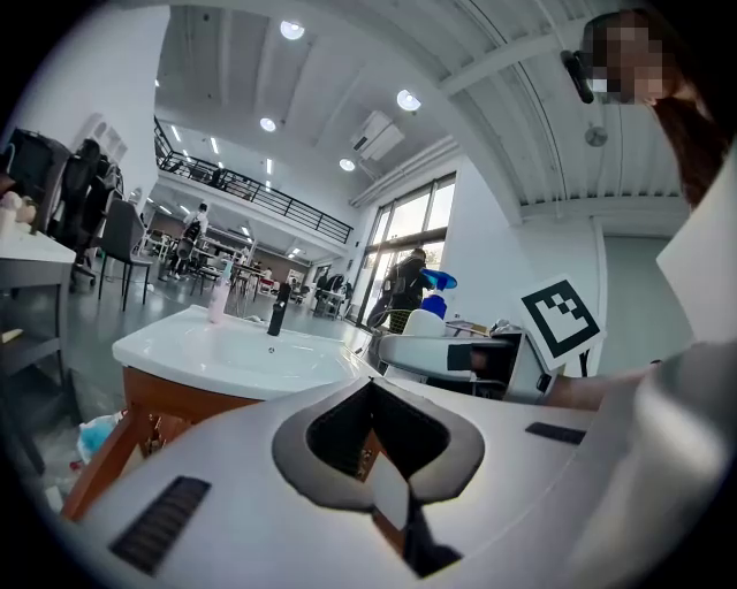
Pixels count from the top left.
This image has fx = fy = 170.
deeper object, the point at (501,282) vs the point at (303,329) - The point at (303,329).
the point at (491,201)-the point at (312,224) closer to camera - The point at (491,201).
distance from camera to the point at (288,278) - 768 cm.
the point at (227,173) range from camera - 444 cm.
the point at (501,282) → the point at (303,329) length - 298 cm.
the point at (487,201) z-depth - 238 cm.
